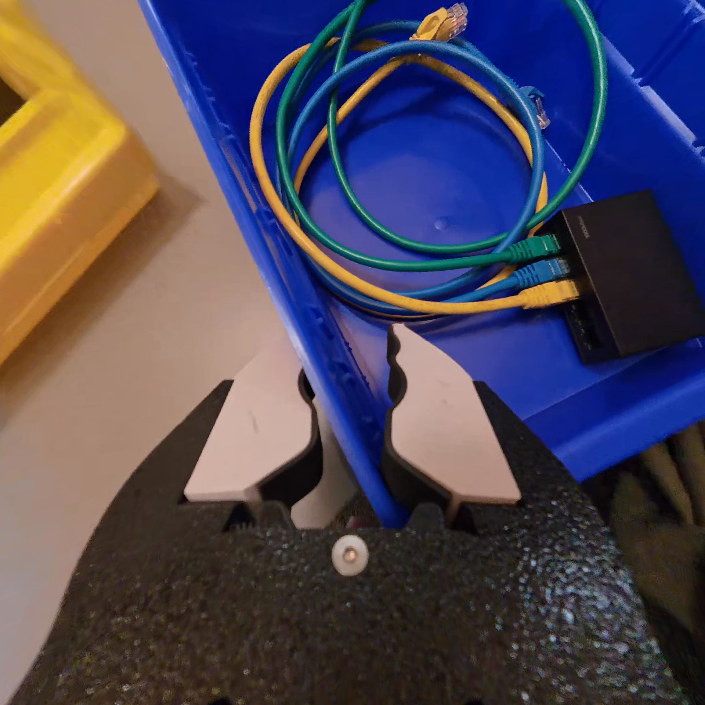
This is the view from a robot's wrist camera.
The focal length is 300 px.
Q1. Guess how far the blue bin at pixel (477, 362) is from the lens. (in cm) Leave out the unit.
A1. 17.3

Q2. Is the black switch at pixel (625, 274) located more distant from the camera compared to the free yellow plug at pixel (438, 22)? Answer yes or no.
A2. no

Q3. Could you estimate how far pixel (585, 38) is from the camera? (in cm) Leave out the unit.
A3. 14.7

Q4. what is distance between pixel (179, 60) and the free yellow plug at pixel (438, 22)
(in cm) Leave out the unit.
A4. 15.4

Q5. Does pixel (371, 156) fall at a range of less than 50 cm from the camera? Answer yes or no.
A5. yes

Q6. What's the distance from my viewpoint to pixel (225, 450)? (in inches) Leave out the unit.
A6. 2.8

